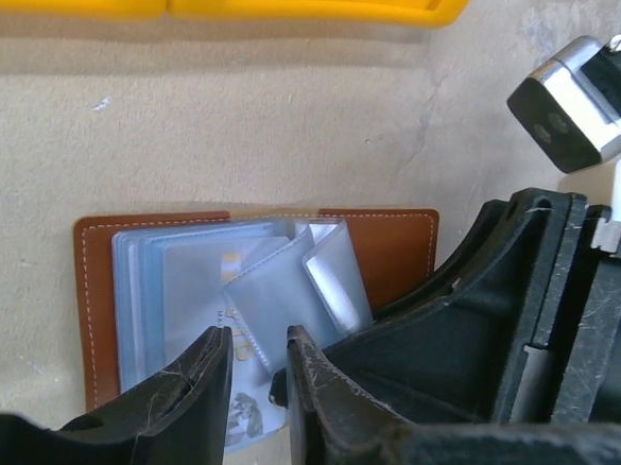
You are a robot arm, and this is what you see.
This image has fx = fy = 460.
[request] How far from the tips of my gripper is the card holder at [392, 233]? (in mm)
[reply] 100 mm.
